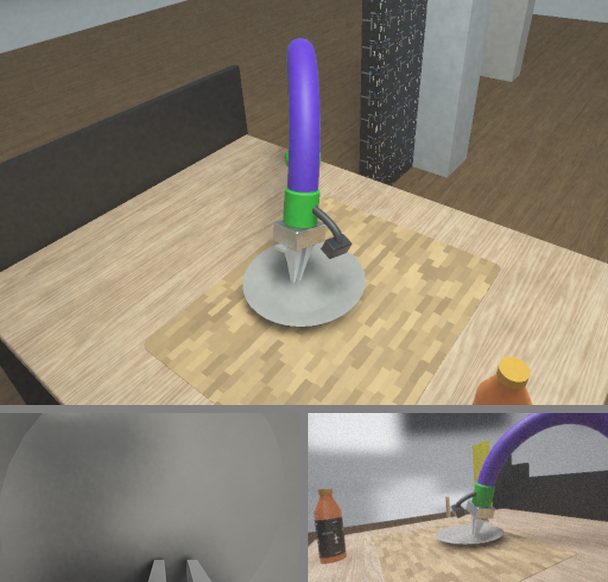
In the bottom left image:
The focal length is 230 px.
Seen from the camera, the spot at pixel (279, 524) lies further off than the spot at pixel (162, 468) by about 27 mm.
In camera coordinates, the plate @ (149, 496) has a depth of 91 mm.
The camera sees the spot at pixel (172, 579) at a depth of 107 mm.
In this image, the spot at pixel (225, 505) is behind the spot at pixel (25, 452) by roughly 29 mm.
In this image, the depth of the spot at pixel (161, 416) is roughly 83 mm.
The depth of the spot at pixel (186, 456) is 91 mm.
